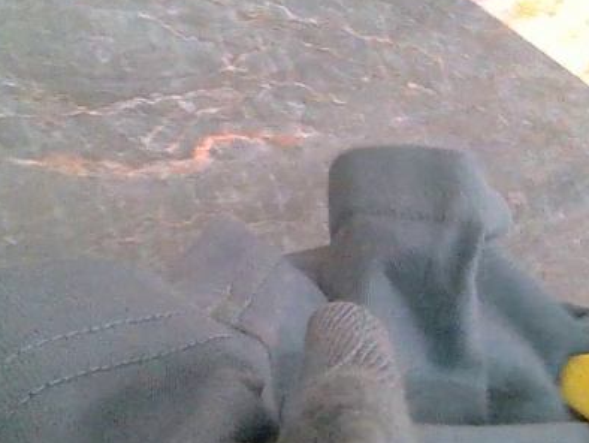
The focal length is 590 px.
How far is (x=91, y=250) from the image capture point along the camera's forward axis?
0.257m

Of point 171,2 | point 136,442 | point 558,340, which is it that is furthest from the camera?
point 171,2

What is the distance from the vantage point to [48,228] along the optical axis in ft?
0.821

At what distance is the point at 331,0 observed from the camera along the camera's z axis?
1.466 feet

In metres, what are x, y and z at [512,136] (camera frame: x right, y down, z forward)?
(0.198, -0.076, 0.550)

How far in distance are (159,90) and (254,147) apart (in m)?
0.063

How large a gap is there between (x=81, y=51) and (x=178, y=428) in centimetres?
25.8

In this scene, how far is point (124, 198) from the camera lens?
27.9 centimetres

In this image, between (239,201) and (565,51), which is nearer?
(239,201)

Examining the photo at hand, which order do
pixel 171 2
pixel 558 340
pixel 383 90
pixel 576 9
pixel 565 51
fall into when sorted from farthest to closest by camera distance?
pixel 565 51, pixel 576 9, pixel 383 90, pixel 171 2, pixel 558 340

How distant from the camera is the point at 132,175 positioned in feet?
0.940

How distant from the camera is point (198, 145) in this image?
1.045 feet

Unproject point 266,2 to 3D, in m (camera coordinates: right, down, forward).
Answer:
(-0.019, -0.144, 0.401)

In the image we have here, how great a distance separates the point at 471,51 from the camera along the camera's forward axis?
560 millimetres

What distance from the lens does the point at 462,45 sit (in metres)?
0.554

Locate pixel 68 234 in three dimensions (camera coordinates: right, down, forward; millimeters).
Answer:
(-99, 6, 254)

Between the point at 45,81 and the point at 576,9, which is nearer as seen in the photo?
the point at 45,81

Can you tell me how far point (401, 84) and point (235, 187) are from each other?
20.2cm

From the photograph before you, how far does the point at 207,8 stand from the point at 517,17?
39.6 centimetres

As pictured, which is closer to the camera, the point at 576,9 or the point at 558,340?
the point at 558,340

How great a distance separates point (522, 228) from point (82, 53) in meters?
0.374

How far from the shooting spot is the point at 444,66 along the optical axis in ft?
1.706

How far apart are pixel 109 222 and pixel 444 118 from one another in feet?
1.019
